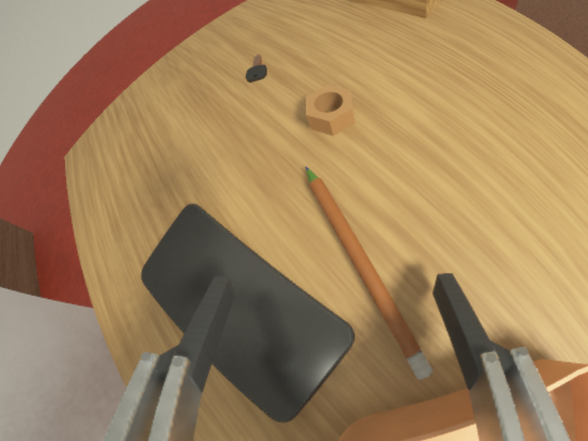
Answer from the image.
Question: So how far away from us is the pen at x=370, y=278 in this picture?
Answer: approx. 149 mm

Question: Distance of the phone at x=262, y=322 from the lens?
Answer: approx. 158 mm

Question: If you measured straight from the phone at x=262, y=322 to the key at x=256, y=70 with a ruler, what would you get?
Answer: approx. 216 mm

